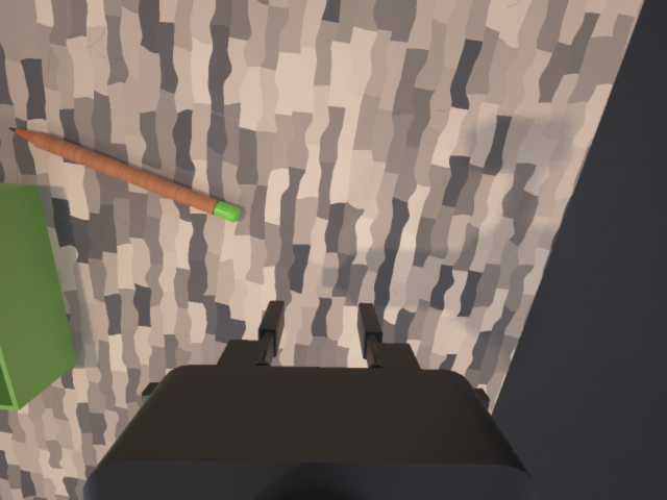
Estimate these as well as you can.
Please compare the spot at (222, 343) and the spot at (219, 155) and say which is nearer to the camera. Use a full sentence. Answer: In this photo, of the spot at (222, 343) and the spot at (219, 155), the one closer to the camera is the spot at (219, 155).
For this image, determine the depth of the pen @ (129, 174). Measure in mm. Use a full sentence. Answer: The distance between the camera and the pen @ (129, 174) comes out to 188 millimetres.
Could you figure out which of the spot at (604, 317) and the spot at (286, 182) is farther away? Use a full sentence. Answer: For the spot at (604, 317) versus the spot at (286, 182), the deeper object is the spot at (604, 317).
Distance of the spot at (130, 230) from the lens, in mm? Use a full sentence. Answer: The distance between the lens and the spot at (130, 230) is 208 millimetres.
